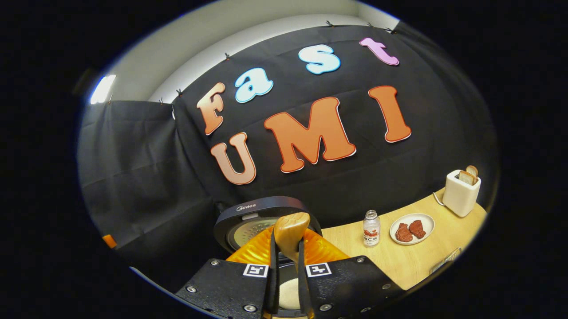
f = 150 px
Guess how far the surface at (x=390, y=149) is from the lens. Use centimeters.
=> That's 54 centimeters.
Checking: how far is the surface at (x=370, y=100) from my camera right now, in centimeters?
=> Approximately 52 centimeters.
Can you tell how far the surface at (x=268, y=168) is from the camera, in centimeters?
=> Looks like 73 centimeters.
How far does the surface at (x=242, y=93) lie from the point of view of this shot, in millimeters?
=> The surface at (x=242, y=93) sits about 694 millimeters away.
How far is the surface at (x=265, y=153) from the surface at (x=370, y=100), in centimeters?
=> It comes to 61 centimeters.
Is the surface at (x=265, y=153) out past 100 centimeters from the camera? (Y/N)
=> N.
